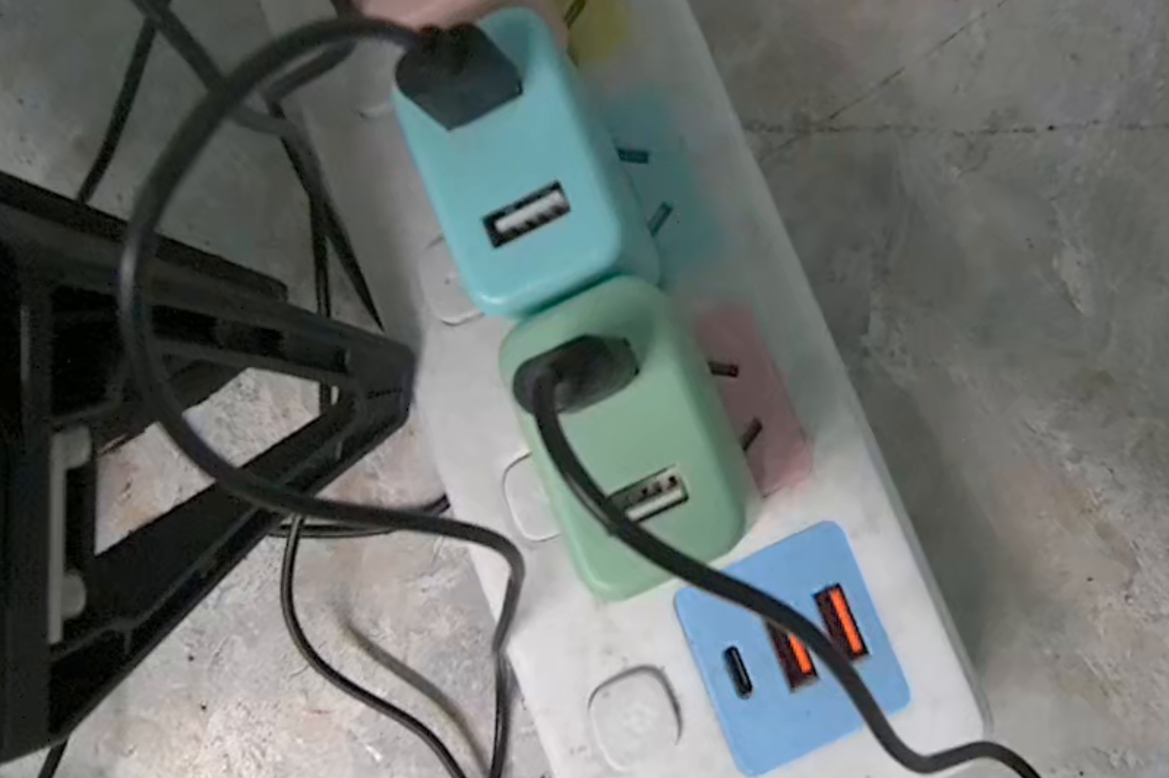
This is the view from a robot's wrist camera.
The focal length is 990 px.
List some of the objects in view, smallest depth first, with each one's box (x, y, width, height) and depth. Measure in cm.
1. black plastic object: [511, 333, 128, 82]; 13.5 cm
2. black plastic object: [395, 23, 129, 107]; 13.5 cm
3. green USB charger: [500, 276, 253, 324]; 14.0 cm
4. blue USB charger: [394, 7, 264, 310]; 14.5 cm

